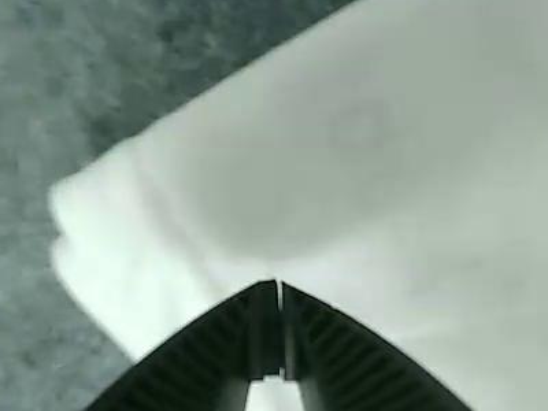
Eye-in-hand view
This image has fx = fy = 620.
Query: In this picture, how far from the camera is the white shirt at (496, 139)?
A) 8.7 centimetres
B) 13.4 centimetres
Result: B) 13.4 centimetres
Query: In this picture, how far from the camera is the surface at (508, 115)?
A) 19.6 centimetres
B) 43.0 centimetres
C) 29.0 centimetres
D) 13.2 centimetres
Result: D) 13.2 centimetres
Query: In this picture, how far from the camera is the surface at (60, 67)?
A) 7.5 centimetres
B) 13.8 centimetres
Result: B) 13.8 centimetres
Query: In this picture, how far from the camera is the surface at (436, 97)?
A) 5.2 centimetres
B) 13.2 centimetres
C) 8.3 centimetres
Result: B) 13.2 centimetres
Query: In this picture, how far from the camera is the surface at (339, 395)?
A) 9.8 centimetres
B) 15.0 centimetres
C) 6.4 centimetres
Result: A) 9.8 centimetres
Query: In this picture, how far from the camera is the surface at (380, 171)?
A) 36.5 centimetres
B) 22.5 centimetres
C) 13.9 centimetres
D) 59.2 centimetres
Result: C) 13.9 centimetres
